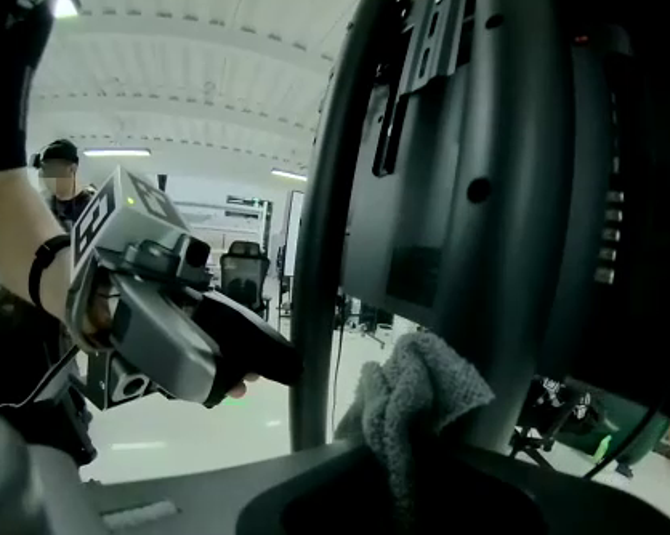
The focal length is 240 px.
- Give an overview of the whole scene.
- The view is of a large, bright room with a white ceiling, strip lights and a pale floor. Tall dark equipment fills the right side with a grey cloth at its base, while an arm with a gripper device reaches in from the left. A person in a dark cap and an office chair are visible in the background.
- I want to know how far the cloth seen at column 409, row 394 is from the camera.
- 8.5 cm
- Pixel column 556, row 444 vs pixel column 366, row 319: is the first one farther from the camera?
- no
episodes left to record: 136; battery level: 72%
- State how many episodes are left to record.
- 136 episodes
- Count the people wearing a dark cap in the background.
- One person
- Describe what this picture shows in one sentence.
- A grey cloth hangs over the edge of a dark piece of equipment while someone's arm holds a handheld gripper device nearby in a bright indoor space.
